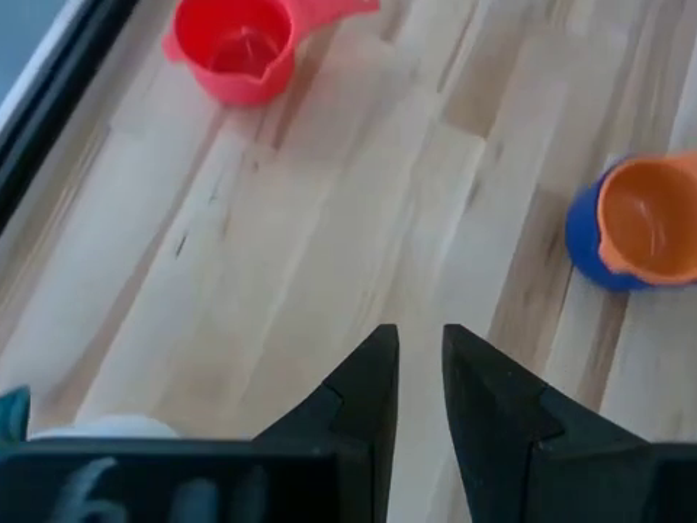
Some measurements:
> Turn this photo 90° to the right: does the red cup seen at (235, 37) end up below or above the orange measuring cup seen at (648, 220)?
above
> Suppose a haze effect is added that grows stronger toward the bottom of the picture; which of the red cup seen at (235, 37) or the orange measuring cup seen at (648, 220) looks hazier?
the orange measuring cup
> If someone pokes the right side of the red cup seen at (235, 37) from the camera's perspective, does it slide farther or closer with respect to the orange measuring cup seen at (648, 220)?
farther
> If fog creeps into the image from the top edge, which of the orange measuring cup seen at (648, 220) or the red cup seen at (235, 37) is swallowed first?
the red cup
